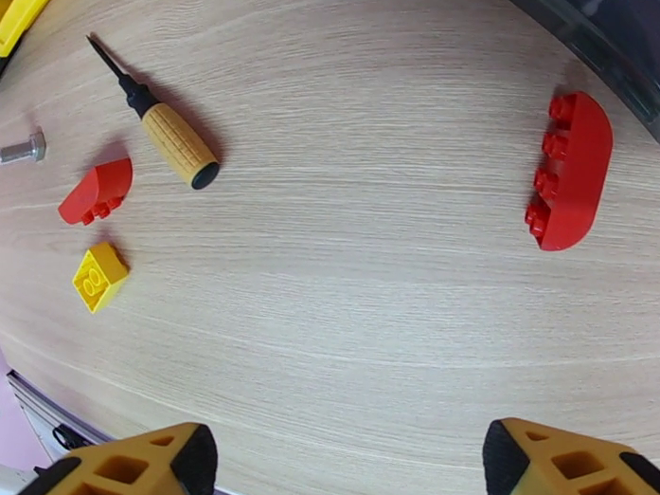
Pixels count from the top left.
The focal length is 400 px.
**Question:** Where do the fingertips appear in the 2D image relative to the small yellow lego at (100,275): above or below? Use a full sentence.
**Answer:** The fingertips appear below the small yellow lego at (100,275) in the 2D image.

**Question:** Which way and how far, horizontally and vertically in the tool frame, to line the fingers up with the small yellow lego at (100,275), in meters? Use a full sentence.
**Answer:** The in-plane displacement from the gripper axis to the small yellow lego at (100,275) amounts to 0.176 meters to the left and 0.044 meters down.

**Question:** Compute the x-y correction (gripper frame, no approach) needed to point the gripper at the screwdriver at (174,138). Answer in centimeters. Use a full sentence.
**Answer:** The alignment correction needed for the screwdriver at (174,138) in gripper coordinates is 9.0 centimeters to the left and 4.9 centimeters up.

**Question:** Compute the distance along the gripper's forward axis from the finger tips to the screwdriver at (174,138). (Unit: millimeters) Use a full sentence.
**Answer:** The approach depth from the fingertips to the screwdriver at (174,138) is about 136 millimeters.

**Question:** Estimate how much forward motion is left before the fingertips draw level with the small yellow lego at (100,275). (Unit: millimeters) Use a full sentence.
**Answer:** The remaining forward travel before the fingers are even with the small yellow lego at (100,275) is 151 millimeters.

